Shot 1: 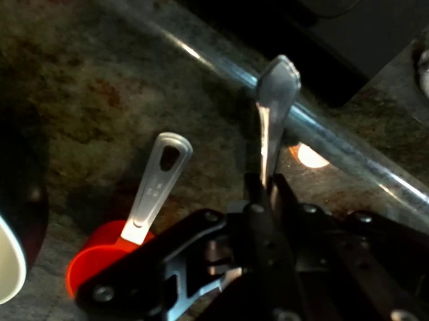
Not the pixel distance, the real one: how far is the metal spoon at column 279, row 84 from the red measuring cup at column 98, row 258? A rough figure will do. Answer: 6 inches
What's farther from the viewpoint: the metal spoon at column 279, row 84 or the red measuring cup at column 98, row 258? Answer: The red measuring cup
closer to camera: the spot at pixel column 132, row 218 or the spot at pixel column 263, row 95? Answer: The spot at pixel column 263, row 95
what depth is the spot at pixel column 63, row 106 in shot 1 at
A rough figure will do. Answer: 7 inches
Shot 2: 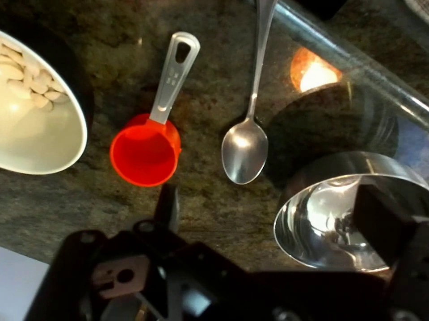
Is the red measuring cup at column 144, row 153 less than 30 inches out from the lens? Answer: Yes
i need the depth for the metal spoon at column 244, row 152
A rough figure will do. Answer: 11 inches
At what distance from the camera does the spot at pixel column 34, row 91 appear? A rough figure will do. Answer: 10 inches
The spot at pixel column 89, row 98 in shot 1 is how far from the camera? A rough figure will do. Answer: 7 inches
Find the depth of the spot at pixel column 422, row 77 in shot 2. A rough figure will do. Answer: 16 inches
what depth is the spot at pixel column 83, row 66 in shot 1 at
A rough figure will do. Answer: 6 inches
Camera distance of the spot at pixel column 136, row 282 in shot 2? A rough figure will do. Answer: 4 inches
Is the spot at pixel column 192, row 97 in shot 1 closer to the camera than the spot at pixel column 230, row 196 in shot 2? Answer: Yes
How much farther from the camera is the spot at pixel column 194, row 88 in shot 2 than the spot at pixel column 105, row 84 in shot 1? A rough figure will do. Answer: 4 inches
